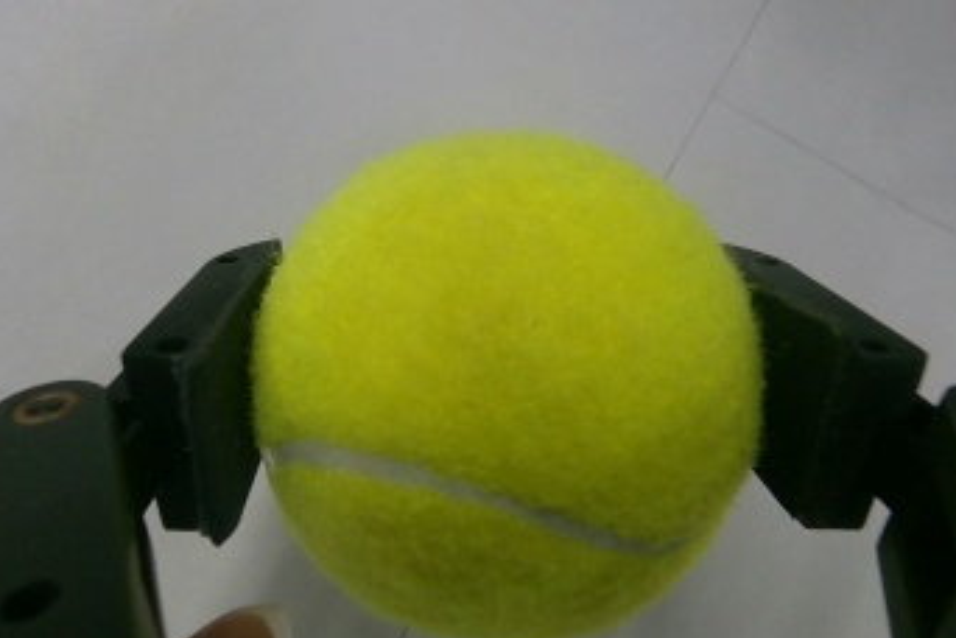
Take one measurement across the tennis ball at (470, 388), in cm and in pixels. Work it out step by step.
True size ≈ 6.5 cm
Opposite edges: (255, 388), (758, 388)
Size in the image = 758 − 255 = 503 px
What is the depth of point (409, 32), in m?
0.162
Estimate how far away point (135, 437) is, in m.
0.077
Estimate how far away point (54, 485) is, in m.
0.061
